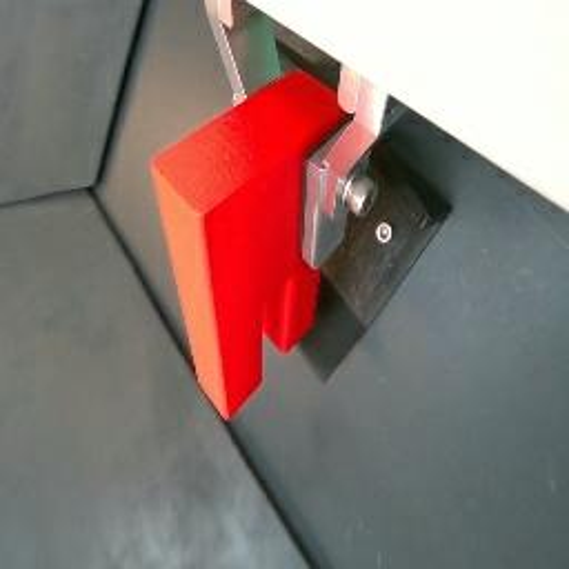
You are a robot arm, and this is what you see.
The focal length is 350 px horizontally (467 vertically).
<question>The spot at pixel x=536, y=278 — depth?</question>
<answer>around 18.4cm</answer>
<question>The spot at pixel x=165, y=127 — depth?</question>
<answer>around 32.0cm</answer>
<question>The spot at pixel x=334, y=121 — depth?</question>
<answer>around 11.3cm</answer>
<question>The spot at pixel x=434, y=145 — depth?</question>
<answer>around 20.3cm</answer>
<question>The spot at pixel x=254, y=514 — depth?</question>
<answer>around 29.1cm</answer>
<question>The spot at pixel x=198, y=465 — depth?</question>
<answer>around 30.4cm</answer>
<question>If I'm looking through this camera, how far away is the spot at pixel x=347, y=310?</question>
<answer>around 23.6cm</answer>
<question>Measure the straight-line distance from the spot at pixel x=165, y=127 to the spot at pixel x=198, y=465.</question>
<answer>around 23.2cm</answer>
